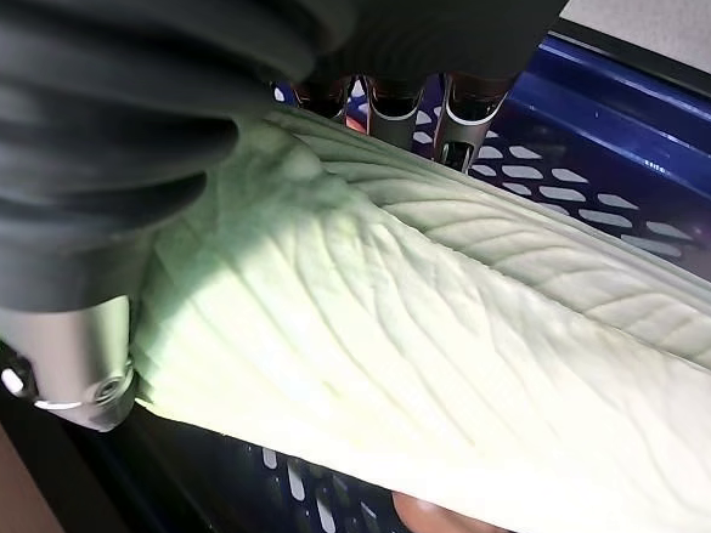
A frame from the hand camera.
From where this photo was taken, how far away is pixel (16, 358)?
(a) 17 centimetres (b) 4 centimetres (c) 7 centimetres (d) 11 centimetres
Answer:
(c)
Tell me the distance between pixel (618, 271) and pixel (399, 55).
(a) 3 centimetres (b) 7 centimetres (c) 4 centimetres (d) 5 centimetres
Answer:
(b)
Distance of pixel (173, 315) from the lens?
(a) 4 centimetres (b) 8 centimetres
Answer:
(b)
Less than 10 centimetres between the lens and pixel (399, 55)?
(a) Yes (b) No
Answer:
(a)
